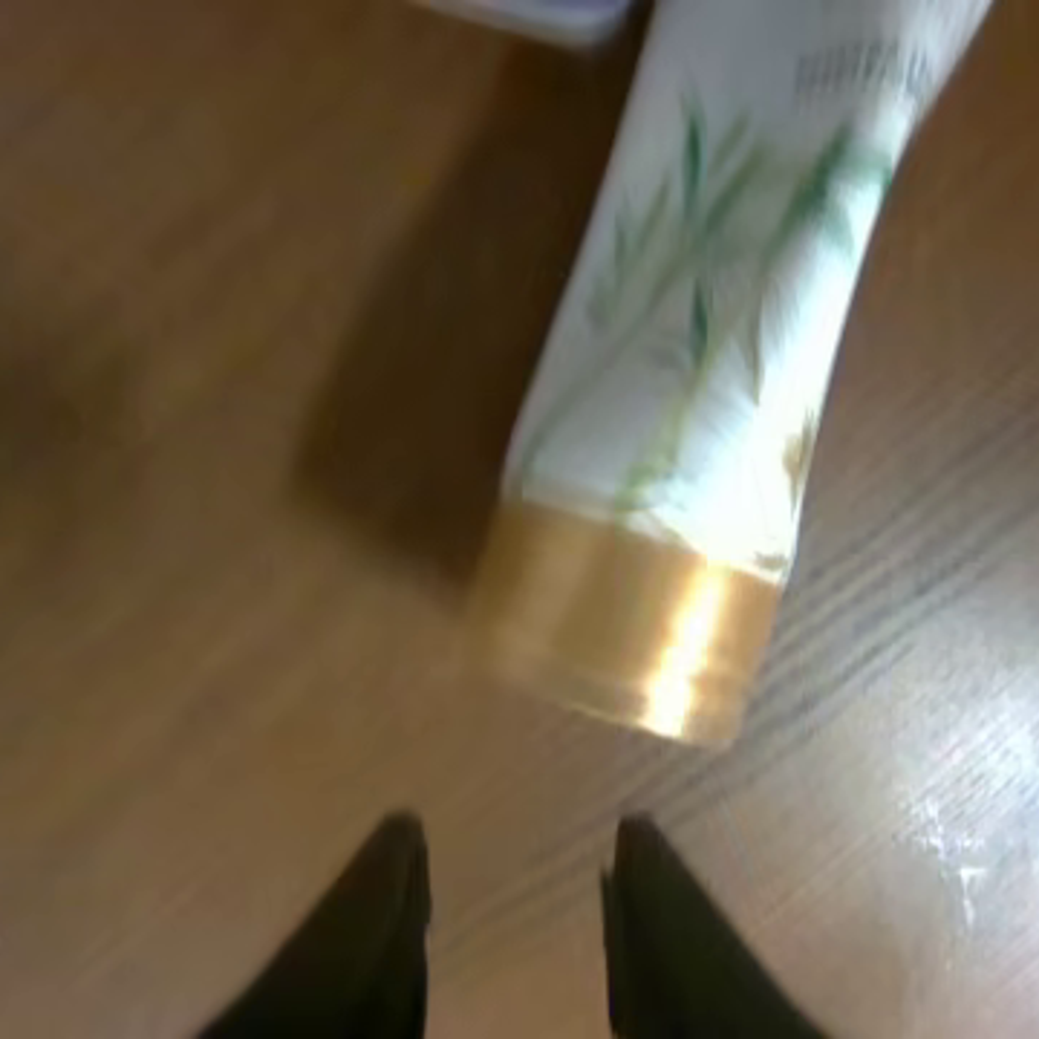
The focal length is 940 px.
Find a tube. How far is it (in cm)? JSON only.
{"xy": [633, 567], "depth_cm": 13.9}
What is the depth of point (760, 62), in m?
0.140
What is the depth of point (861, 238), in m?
0.140
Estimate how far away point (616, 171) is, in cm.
15.6
